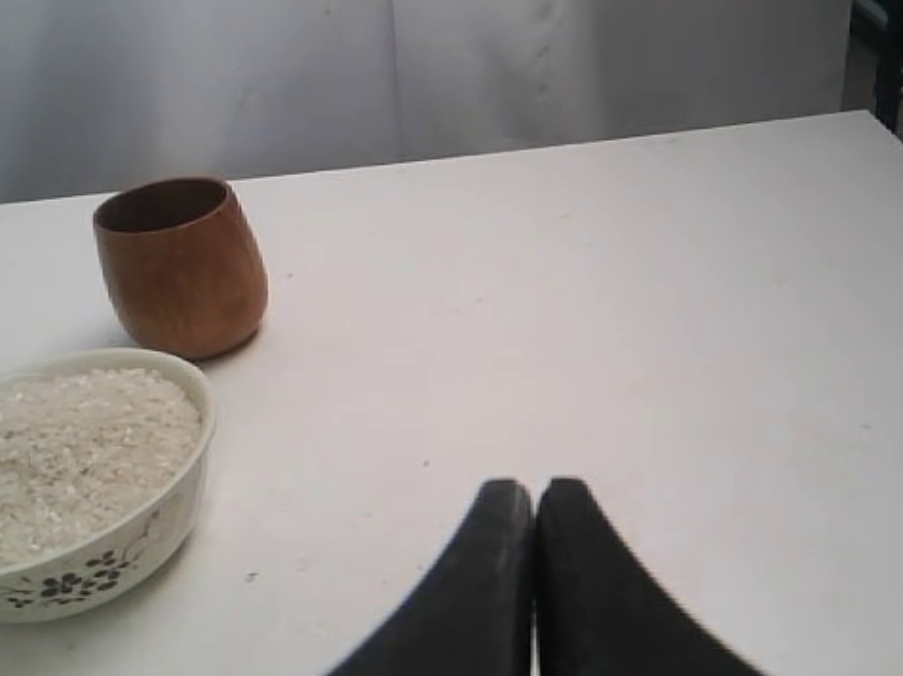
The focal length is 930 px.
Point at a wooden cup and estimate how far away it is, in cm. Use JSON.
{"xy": [181, 268], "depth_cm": 43.2}
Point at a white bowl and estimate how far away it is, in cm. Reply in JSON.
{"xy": [141, 528], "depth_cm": 31.3}
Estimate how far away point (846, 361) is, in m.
0.434
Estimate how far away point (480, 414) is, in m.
0.421
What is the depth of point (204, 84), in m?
0.848
